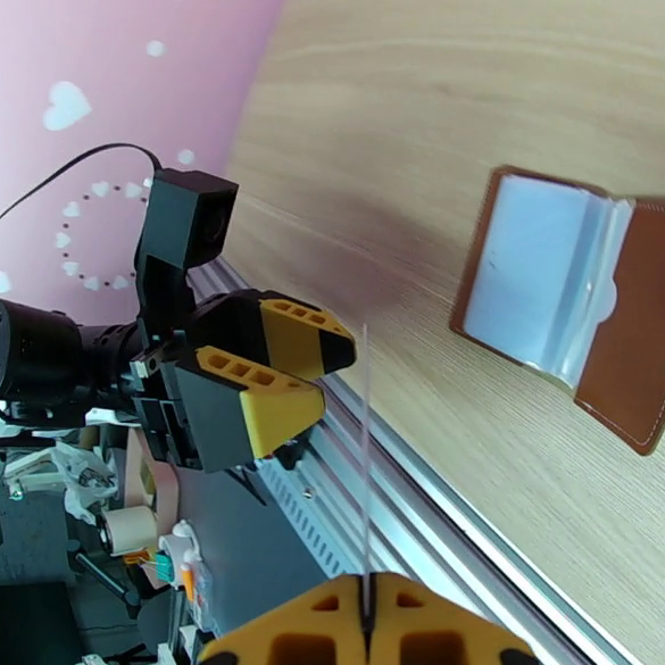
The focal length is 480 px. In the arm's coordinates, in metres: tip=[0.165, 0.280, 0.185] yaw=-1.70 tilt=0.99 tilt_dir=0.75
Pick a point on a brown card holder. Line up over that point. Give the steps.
Brown card holder: pixel (641, 354)
Going straight down, the gripper lands at: (638, 474)
Gap right in the picture ≈ 0.011 m
Gap up in the picture ≈ 0.056 m
Picture right, in the arm's axes = (cos(yaw), sin(yaw)) = (cos(-1.70), sin(-1.70)) = (-0.129, -0.992)
Picture up, in the arm's axes = (-sin(yaw), cos(yaw)) = (0.992, -0.129)
Move = gap right × picture right + gap up × picture up = 0.011 × (-0.129, -0.992) + 0.056 × (0.992, -0.129) = (0.054, -0.018) m
Target = tip + move = (0.165, 0.280) + (0.054, -0.018) = (0.219, 0.262) m
Length of the move = √(0.054² + (-0.018)²) = 0.057 m
Already lined up (within 0.02 m)? 0.057 ≥ 0.02, so no
